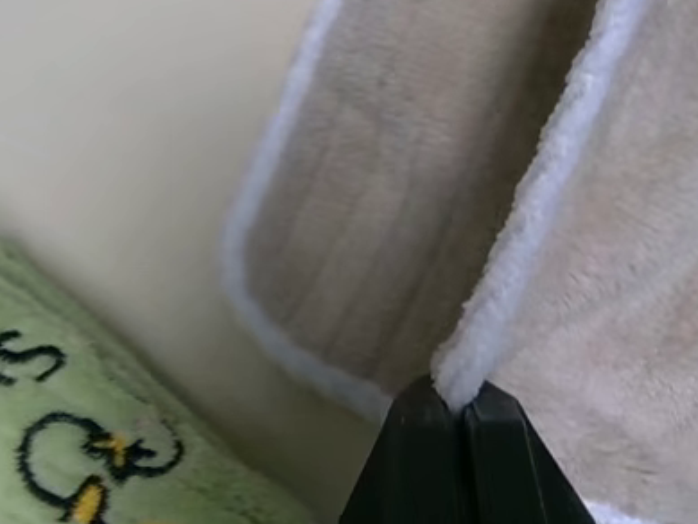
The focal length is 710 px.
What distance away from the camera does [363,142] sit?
0.622 feet

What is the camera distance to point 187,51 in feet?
0.684

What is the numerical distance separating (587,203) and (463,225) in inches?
1.58

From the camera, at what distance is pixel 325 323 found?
189 mm

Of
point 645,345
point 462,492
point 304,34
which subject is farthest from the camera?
point 304,34

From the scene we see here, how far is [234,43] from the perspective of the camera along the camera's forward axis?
206 millimetres

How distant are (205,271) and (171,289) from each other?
1.1 cm

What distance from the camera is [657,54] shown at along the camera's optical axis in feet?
0.483

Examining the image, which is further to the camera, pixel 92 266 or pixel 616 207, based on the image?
pixel 92 266

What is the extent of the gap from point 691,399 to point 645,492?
0.023 m

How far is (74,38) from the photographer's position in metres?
0.216

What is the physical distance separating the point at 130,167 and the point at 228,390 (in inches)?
2.81

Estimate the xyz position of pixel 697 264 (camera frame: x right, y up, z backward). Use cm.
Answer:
(7.4, -0.1, -14.4)

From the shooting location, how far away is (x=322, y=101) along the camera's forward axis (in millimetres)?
195

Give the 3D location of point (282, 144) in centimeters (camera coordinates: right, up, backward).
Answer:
(-1.8, 3.2, -19.7)

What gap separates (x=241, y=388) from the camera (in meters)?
0.193

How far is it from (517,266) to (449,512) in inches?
1.82

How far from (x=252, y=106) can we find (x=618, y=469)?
0.135m

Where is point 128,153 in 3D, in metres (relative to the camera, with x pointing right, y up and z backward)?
(-0.064, 0.031, -0.209)

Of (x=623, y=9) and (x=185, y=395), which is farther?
(x=185, y=395)

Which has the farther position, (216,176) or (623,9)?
(216,176)

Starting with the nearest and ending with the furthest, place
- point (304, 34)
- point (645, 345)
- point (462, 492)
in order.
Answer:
point (462, 492) → point (645, 345) → point (304, 34)

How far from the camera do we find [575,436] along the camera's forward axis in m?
0.147
